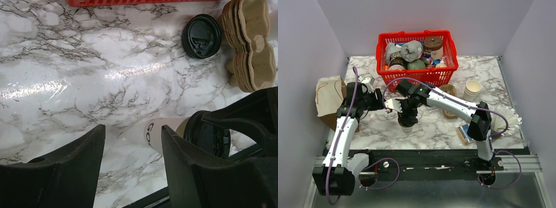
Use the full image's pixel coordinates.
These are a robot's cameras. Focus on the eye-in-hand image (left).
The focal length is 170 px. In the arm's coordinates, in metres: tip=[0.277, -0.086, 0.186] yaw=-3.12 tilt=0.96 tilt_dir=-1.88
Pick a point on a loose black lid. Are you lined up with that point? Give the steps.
Loose black lid: pixel (202, 35)
Spot straight below the gripper: (96, 117)
Offset right in the image: about 0.227 m
Offset up in the image: about 0.177 m
Image right, in the arm's axes = (cos(yaw), sin(yaw)) = (cos(-3.12), sin(-3.12)) = (-1.000, -0.022)
Image up, in the arm's axes = (-sin(yaw), cos(yaw)) = (0.022, -1.000)
Move = offset right * image right + offset up * image up = 0.227 * (-1.000, -0.022) + 0.177 * (0.022, -1.000) = (-0.223, -0.182) m
New position = tip + move = (0.277, -0.086) + (-0.223, -0.182) = (0.054, -0.268) m
Distance to move = sqrt((-0.223)^2 + (-0.182)^2) = 0.288 m
Lined up (within 0.02 m)? 0.288 >= 0.02, so no
